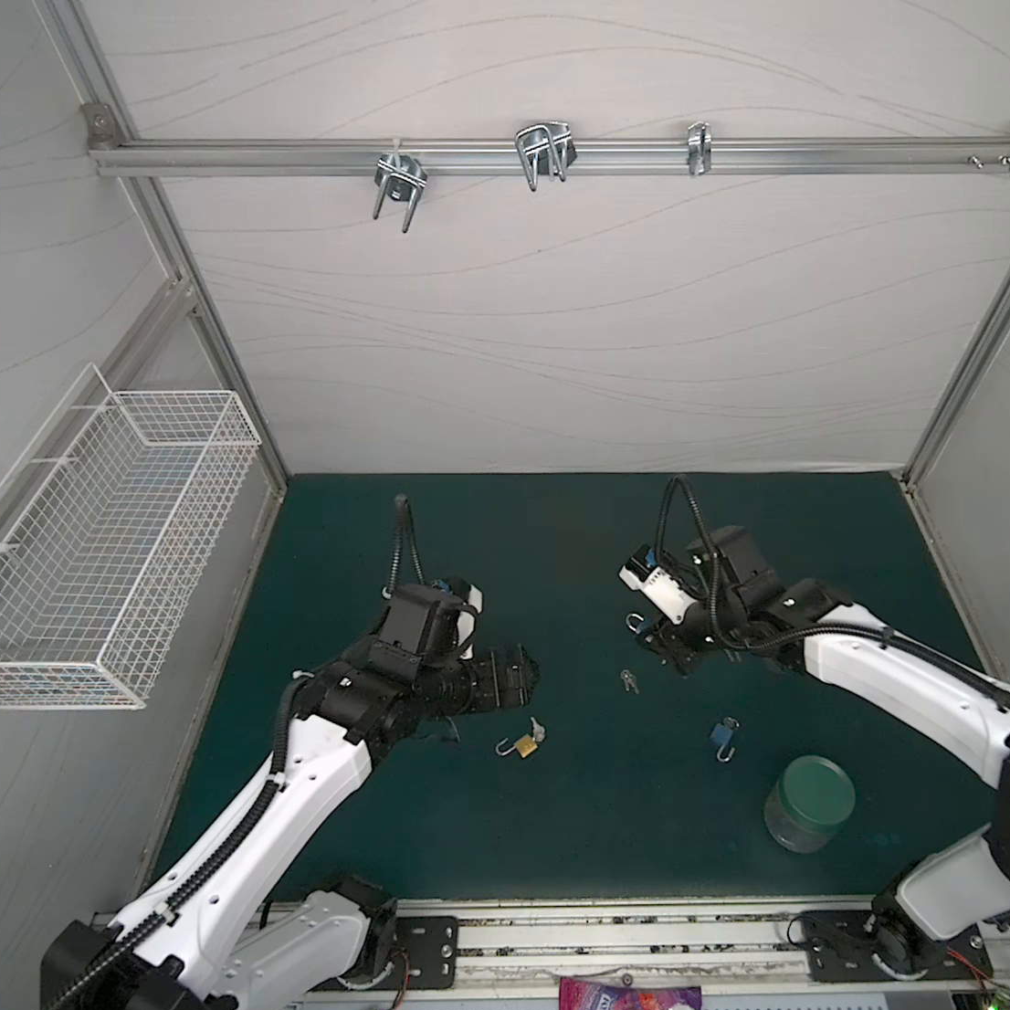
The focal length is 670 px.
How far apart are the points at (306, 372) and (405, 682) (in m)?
0.710
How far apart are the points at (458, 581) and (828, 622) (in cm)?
38.0
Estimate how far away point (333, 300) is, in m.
1.001
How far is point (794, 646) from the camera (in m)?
0.594
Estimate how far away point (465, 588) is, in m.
0.743
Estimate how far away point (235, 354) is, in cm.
105.7
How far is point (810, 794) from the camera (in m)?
0.764
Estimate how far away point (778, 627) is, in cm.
60.3
